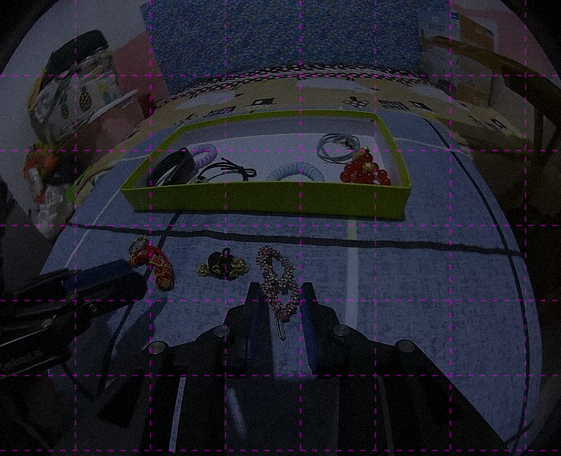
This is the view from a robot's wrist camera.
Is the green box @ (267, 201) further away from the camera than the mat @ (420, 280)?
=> Yes
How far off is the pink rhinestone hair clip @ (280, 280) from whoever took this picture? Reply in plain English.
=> The pink rhinestone hair clip @ (280, 280) is at a depth of 132 mm.
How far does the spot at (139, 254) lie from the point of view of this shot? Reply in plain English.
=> The estimated depth of the spot at (139, 254) from the camera is 159 mm.
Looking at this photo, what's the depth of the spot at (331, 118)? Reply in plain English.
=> Looking through the camera, the spot at (331, 118) is about 233 mm away.
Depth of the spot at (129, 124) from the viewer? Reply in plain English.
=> The z-distance from the camera to the spot at (129, 124) is 812 mm.
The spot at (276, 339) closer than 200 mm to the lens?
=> Yes
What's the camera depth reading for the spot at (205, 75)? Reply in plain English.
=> In this image, the depth of the spot at (205, 75) is roughly 1039 mm.
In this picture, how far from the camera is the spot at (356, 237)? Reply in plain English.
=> From where the picture was taken, the spot at (356, 237) is about 145 mm away.
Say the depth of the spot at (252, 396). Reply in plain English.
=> Measured from the camera, the spot at (252, 396) is 90 mm away.
